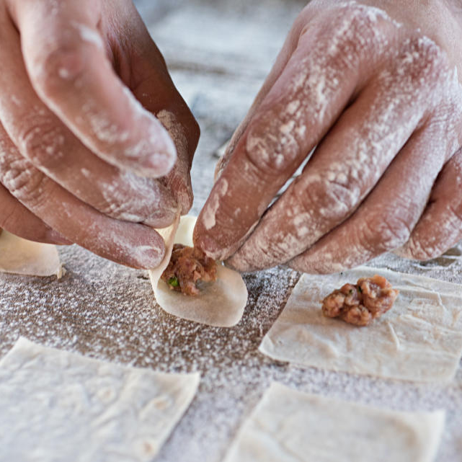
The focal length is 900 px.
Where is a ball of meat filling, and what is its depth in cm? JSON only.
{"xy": [360, 300], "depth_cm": 29.2}
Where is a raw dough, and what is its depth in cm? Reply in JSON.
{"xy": [386, 338], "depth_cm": 28.6}
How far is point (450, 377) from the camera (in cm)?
26.9
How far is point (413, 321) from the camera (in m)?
0.292
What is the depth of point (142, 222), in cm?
29.1
